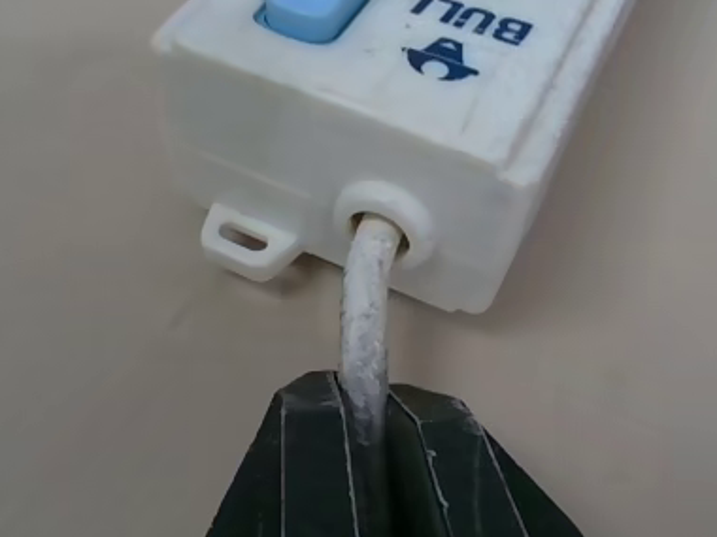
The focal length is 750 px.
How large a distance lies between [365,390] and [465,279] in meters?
0.040

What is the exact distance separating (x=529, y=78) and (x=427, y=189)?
2.4 cm

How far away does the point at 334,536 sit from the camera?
0.205 feet

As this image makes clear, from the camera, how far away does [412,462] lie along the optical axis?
0.244ft

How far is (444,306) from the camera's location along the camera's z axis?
0.418ft

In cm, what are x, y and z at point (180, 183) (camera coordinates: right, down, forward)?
(-3.1, -1.5, 13.1)

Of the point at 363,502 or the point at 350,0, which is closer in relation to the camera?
the point at 363,502

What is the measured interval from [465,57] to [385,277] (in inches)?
1.54

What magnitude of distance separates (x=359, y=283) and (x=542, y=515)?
0.042 metres

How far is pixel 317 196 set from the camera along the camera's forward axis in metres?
0.123

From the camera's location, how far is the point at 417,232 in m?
0.117

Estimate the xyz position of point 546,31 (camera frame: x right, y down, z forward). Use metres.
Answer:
(0.030, -0.038, 0.126)

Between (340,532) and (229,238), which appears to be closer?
(340,532)

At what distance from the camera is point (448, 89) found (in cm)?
11.5

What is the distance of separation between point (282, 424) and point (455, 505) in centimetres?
2.0

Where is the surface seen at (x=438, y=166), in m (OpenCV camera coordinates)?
(0.011, -0.015, 0.111)

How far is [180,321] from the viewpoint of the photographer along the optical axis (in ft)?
0.417

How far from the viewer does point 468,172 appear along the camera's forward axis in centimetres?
10.9

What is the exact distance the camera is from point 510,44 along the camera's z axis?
12.3cm

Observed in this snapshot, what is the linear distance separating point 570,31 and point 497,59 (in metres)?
0.016

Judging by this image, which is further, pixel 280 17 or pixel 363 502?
pixel 280 17
